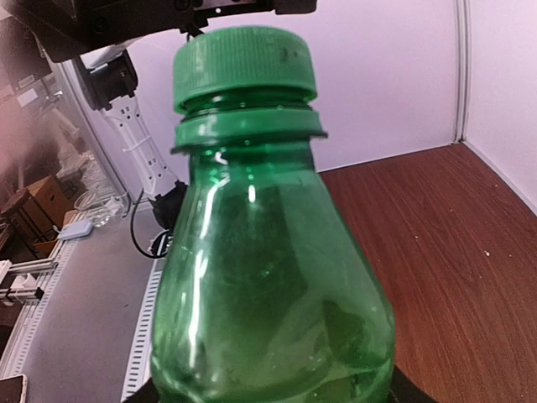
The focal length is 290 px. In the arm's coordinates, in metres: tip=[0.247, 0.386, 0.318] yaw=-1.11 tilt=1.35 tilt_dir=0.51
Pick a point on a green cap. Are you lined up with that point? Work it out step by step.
Green cap: at (243, 56)
Where the gripper would land, going straight down: (277, 352)
Offset right in the image ~ 0.013 m, ignoring height (the point only appears left of the landing spot because of the viewpoint)
Offset up in the image ~ 0.010 m
Image right, in the arm's axes = (cos(yaw), sin(yaw)) = (cos(-1.11), sin(-1.11)) = (0.445, -0.896)
Image up, in the arm's axes = (-sin(yaw), cos(yaw)) = (0.896, 0.445)
Move = offset right * image right + offset up * image up = 0.013 * (0.445, -0.896) + 0.010 * (0.896, 0.445) = (0.015, -0.007) m
Target = tip + move = (0.247, 0.386) + (0.015, -0.007) = (0.262, 0.379) m
Distance to move = sqrt(0.015**2 + (-0.007)**2) = 0.017 m
Lined up (within 0.02 m)? 0.017 < 0.02, so yes
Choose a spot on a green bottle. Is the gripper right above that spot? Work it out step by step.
Green bottle: at (273, 311)
Where the gripper would land, going straight down: (277, 352)
Offset right in the image ~ 0.011 m
Offset up in the image ~ -0.018 m, ignoring height (the point only appears above the landing spot because of the viewpoint)
Image right, in the arm's axes = (cos(yaw), sin(yaw)) = (cos(-1.11), sin(-1.11)) = (0.445, -0.896)
Image up, in the arm's axes = (-sin(yaw), cos(yaw)) = (0.896, 0.445)
Move = offset right * image right + offset up * image up = 0.011 * (0.445, -0.896) + (-0.018) * (0.896, 0.445) = (-0.011, -0.018) m
Target = tip + move = (0.247, 0.386) + (-0.011, -0.018) = (0.236, 0.368) m
Distance to move = sqrt((-0.011)**2 + (-0.018)**2) = 0.021 m
Lined up (within 0.02 m)? 0.021 >= 0.02, so no
